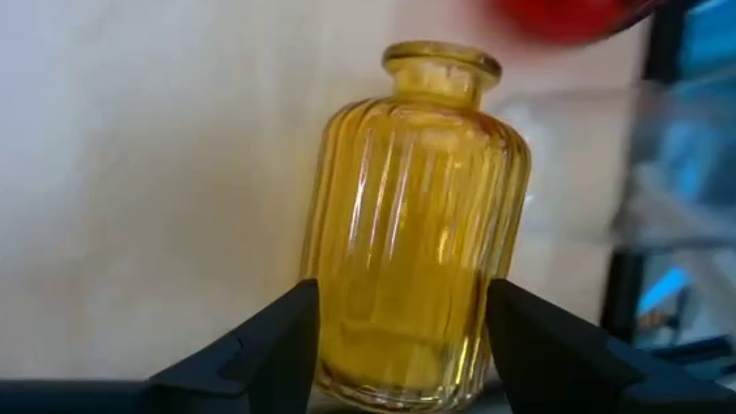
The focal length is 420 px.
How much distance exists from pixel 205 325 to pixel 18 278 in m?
0.051

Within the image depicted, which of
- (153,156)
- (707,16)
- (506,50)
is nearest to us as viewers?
(153,156)

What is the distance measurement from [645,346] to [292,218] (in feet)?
0.640

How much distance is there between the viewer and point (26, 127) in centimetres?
10.7

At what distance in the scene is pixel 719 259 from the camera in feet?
0.653

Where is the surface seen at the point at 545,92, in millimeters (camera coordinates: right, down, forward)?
(70, -45, 168)

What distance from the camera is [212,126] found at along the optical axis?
124 mm

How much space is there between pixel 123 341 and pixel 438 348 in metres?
0.093

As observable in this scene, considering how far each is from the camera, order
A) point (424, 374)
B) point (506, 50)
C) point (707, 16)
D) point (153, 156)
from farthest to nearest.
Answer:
point (707, 16), point (506, 50), point (153, 156), point (424, 374)

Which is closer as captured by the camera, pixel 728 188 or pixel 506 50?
pixel 506 50

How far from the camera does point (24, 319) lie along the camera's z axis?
0.113 m

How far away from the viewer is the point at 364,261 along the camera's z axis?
9.9cm

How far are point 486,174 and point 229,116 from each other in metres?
0.076

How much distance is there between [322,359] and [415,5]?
114 millimetres

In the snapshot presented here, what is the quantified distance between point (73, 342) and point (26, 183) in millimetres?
47

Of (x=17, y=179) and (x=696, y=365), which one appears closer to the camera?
(x=17, y=179)

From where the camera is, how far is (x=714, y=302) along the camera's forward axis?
0.201m

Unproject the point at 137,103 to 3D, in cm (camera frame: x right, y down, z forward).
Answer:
(-6.3, -2.8, 11.5)

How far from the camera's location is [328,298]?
10.1 centimetres

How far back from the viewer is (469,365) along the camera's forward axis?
0.101 m

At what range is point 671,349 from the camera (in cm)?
21.4

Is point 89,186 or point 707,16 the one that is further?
point 707,16

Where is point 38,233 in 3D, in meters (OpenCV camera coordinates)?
(-0.089, 0.007, 0.111)
